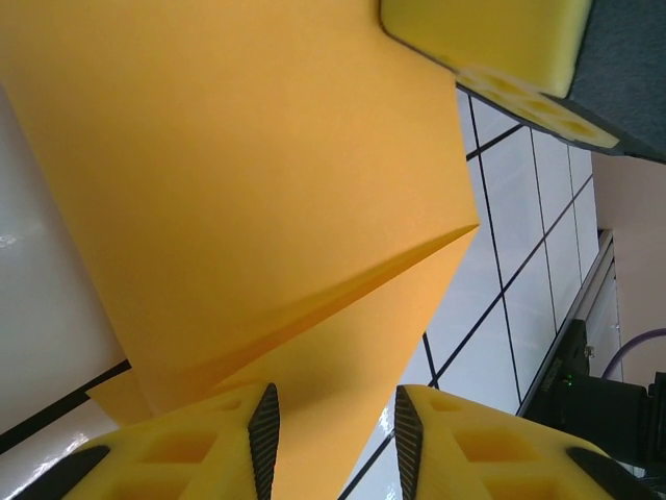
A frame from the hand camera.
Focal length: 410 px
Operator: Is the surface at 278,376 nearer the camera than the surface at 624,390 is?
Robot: yep
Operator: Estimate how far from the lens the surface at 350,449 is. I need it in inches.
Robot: approximately 4.5 inches
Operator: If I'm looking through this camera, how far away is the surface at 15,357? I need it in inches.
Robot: approximately 3.6 inches
